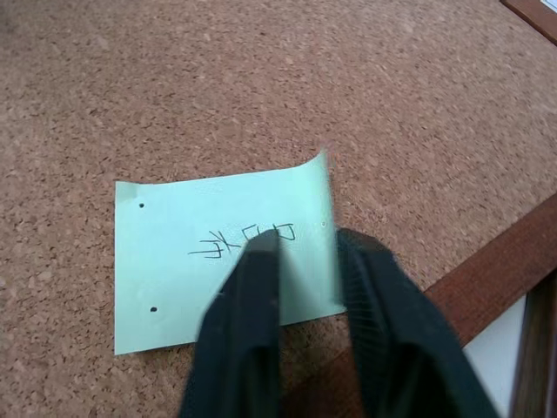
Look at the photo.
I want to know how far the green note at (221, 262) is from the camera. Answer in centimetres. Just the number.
10.0
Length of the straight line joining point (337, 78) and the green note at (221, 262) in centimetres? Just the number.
8.9
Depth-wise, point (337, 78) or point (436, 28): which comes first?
point (337, 78)
